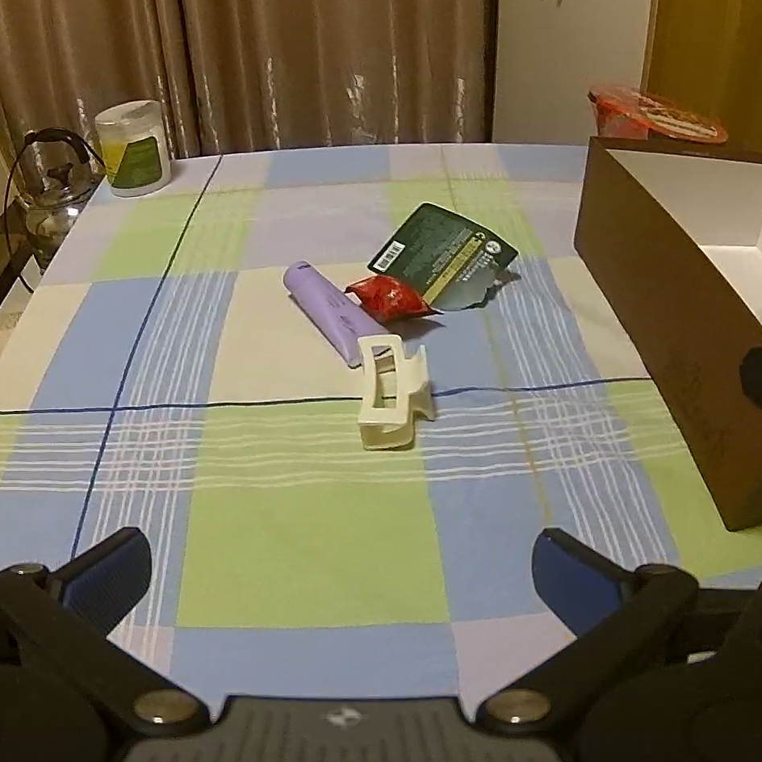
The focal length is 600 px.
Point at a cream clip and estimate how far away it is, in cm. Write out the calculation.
Position in the image: (390, 391)
Opposite edges: (362, 392), (431, 392)
Span in pixels = 431 − 362 = 69 px
Actual span ≈ 4.7 cm
Depth = focal length × actual span ÷ span in pixels = 600 × 4.7 ÷ 69 = 40.9 cm
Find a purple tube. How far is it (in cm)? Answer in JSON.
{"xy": [325, 311], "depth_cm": 47.8}
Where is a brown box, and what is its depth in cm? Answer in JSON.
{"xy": [678, 327], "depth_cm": 37.8}
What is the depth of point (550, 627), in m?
0.293
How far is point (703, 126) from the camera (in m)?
0.603
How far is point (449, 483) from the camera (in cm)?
37.1
